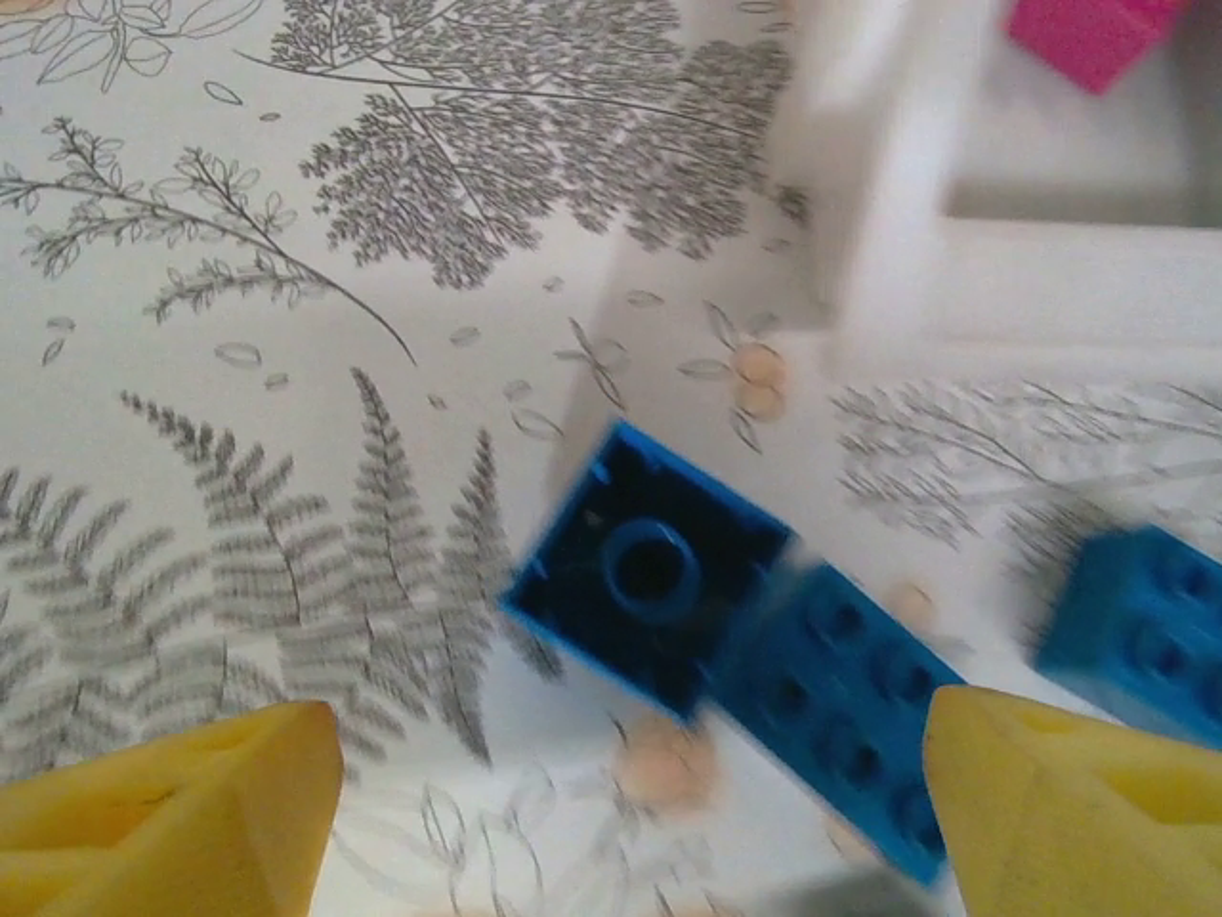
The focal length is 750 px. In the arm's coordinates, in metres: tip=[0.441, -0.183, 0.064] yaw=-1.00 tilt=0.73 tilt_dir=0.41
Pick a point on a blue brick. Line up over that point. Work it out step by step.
Blue brick: pixel (650, 574)
Spot straight below the gripper: (596, 709)
Offset right in the picture ≈ 0.004 m
Offset up in the picture ≈ 0.021 m
Picture right, in the arm's axes = (cos(yaw), sin(yaw)) = (cos(-1.00), sin(-1.00)) = (0.540, -0.841)
Picture up, in the arm's axes = (-sin(yaw), cos(yaw)) = (0.841, 0.540)
Move = offset right × picture right + offset up × picture up = 0.004 × (0.540, -0.841) + 0.021 × (0.841, 0.540) = (0.020, 0.008) m
Target = tip + move = (0.441, -0.183) + (0.020, 0.008) = (0.461, -0.175) m
Length of the move = √(0.020² + 0.008²) = 0.022 m
Already lined up (within 0.02 m)? 0.022 ≥ 0.02, so no
